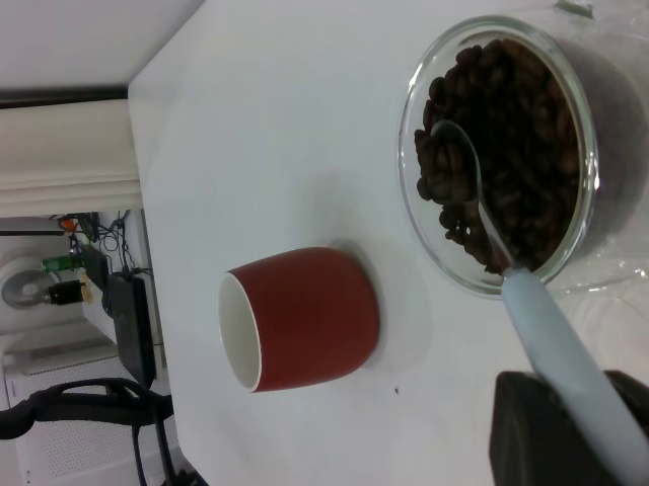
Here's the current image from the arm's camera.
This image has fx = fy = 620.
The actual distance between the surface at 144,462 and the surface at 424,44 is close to 274.7 cm.
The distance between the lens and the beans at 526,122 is 19.6 cm.
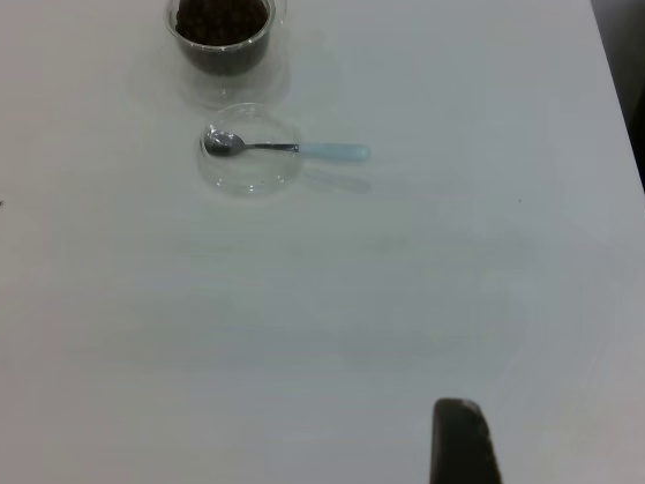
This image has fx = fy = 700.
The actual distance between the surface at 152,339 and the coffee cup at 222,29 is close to 26.1 cm.
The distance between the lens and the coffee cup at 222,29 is 58.5 cm.
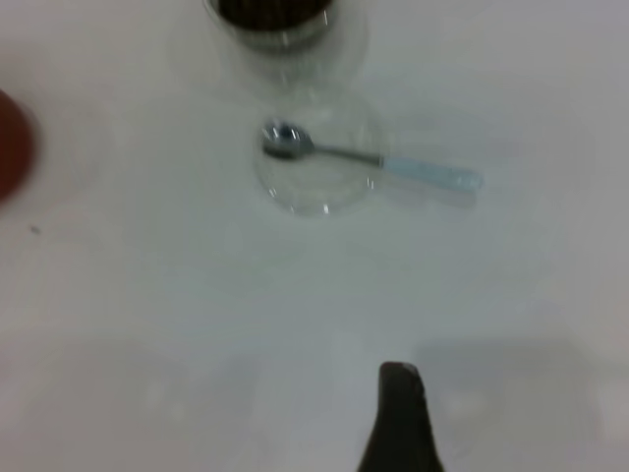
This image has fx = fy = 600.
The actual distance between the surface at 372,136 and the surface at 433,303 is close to 11.9 cm.
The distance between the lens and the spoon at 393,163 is 39.6 cm.
